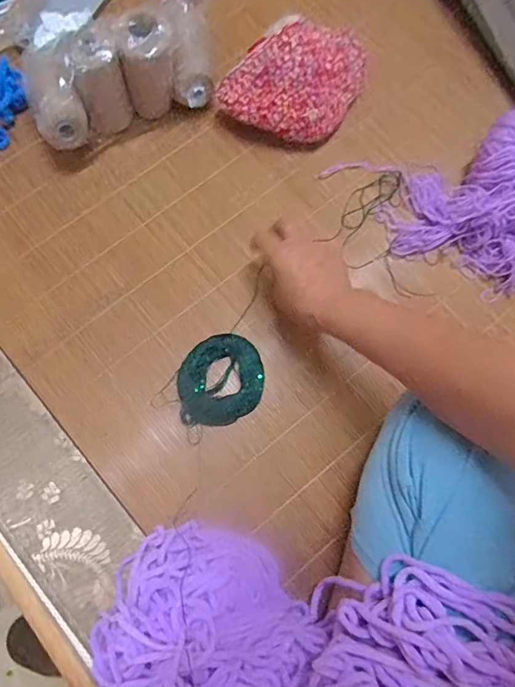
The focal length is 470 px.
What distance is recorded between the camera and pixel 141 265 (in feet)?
1.876

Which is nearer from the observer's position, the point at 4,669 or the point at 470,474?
the point at 470,474

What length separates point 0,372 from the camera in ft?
1.702

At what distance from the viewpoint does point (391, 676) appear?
0.333 meters

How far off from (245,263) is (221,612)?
1.245ft

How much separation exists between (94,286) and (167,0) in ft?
1.054

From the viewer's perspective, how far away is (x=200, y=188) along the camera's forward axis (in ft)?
1.996

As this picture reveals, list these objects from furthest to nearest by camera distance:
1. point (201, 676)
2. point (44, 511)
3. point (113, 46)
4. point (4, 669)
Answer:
point (4, 669) > point (113, 46) > point (44, 511) > point (201, 676)

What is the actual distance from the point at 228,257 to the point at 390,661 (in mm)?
437

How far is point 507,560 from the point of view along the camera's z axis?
0.358m

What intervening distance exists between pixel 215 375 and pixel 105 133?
0.340 meters

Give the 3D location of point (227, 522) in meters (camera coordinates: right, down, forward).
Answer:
(-0.033, 0.191, 0.484)

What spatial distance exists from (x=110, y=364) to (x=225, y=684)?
33.7 cm

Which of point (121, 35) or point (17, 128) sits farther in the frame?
point (17, 128)

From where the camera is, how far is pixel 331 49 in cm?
59.9

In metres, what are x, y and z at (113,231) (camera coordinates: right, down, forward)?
(-0.180, -0.137, 0.583)

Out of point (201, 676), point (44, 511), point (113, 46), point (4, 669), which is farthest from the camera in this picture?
point (4, 669)

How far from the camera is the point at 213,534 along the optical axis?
470 mm

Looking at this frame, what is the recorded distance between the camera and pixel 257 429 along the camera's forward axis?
0.523m

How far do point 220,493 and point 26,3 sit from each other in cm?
69.8

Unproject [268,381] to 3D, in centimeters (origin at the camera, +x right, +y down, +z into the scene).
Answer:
(1.1, 4.5, 54.0)

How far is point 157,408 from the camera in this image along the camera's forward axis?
516mm

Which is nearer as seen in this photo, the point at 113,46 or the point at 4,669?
the point at 113,46
